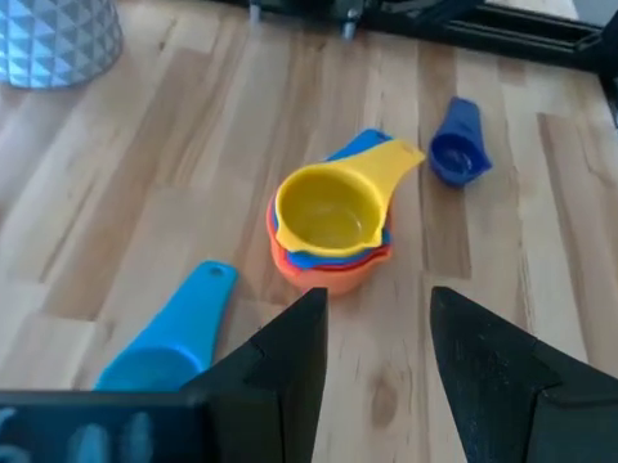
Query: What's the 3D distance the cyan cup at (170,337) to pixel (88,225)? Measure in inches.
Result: About 4.9 inches.
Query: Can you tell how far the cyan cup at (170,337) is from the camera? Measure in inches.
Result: The cyan cup at (170,337) sits about 10.4 inches away.
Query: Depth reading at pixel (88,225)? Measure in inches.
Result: About 13.0 inches from the camera.
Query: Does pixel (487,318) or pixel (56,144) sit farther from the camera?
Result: Pixel (56,144) lies farther out.
